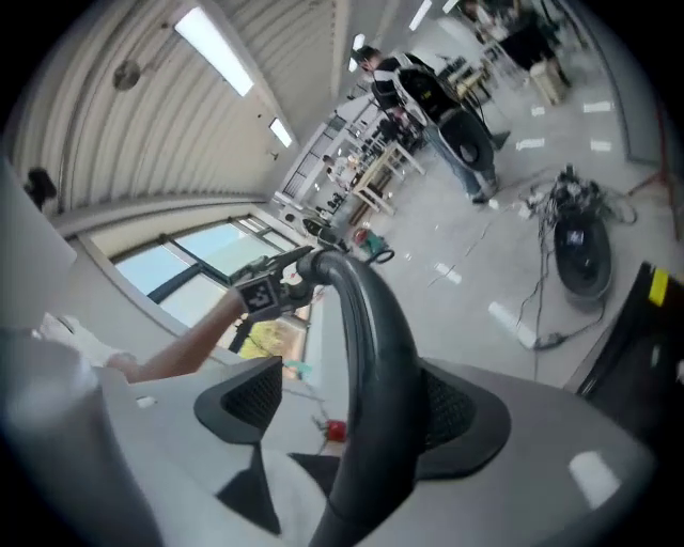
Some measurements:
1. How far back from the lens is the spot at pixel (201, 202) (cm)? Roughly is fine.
179 cm
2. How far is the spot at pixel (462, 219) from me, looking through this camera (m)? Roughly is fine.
1.19 m
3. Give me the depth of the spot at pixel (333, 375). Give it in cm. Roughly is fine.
124 cm
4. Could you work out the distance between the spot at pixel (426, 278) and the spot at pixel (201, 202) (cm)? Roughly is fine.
303 cm
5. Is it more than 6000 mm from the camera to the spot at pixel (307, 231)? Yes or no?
no
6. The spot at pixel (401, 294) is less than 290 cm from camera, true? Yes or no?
yes
